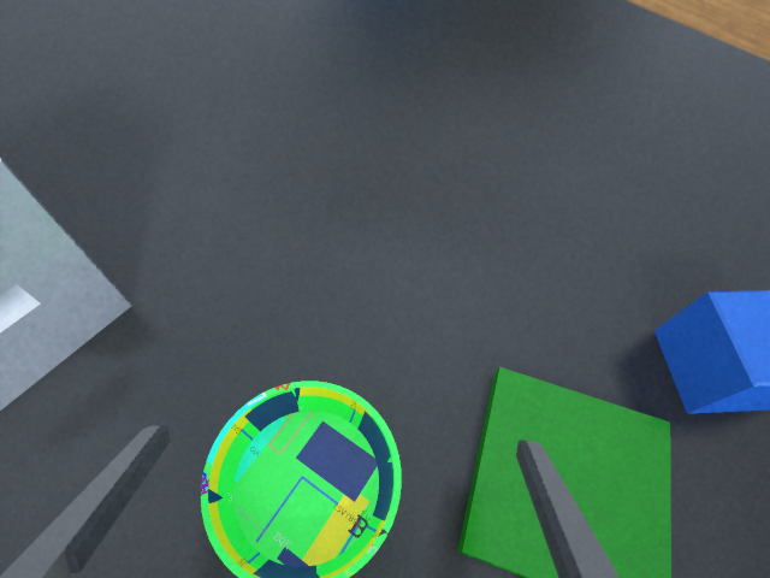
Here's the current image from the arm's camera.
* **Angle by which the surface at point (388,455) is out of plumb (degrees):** 16
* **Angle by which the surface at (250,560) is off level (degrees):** 71
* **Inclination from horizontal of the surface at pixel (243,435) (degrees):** 70
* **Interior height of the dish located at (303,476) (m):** 0.012
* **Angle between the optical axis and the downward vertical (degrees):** 31
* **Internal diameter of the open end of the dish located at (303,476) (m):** 0.050
